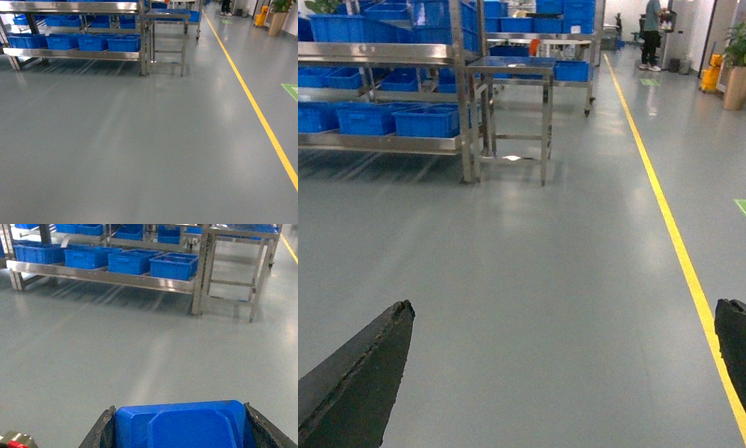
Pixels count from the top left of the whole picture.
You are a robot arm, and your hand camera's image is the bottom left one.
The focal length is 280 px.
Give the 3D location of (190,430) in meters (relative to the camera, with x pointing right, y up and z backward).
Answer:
(0.012, -0.028, -0.080)

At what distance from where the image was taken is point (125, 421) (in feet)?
0.29

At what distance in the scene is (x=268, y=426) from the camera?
0.252ft

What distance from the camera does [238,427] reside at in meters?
0.08

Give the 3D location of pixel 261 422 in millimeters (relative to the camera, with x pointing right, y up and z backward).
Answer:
(33, -25, -78)

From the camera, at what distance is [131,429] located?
3.33 inches

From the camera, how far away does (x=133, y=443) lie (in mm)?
82

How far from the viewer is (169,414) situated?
0.273ft

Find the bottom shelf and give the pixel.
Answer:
(101,276)

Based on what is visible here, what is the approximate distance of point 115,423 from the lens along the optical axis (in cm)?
8.2

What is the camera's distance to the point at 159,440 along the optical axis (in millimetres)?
77
